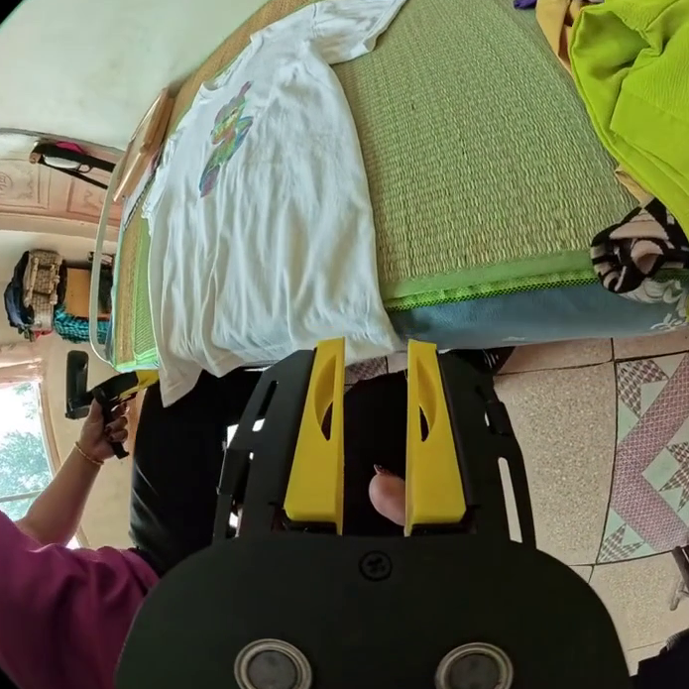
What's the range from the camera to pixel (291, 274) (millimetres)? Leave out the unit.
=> 257
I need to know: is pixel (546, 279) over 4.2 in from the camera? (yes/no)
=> Yes
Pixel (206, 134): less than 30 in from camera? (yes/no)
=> Yes
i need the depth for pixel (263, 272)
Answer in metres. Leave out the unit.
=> 0.284
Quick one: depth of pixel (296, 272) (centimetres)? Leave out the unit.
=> 25.3
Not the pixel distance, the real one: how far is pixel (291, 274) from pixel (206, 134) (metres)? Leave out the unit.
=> 0.465
